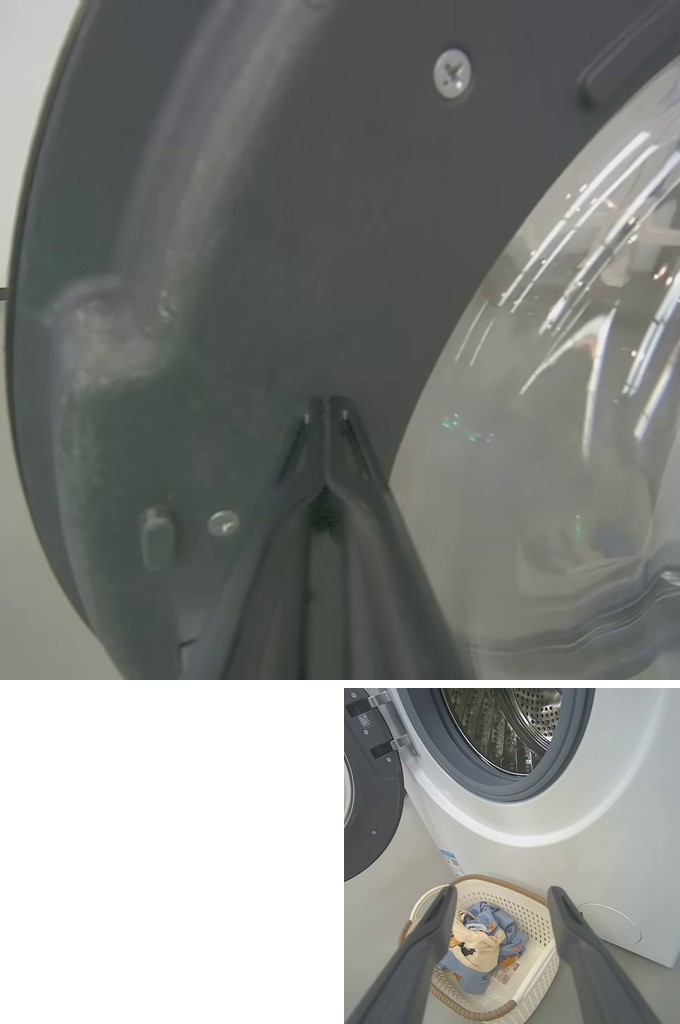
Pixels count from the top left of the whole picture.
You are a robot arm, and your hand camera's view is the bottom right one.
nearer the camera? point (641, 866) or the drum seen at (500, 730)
Point (641, 866).
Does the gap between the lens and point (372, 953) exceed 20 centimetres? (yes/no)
Yes.
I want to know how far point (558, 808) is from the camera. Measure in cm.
It's 31.1 centimetres away.
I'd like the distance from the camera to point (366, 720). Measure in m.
Looks like 0.351 metres.
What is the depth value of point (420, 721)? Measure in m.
Around 0.356 metres.
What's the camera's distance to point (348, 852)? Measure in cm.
Estimated at 42.5 centimetres.
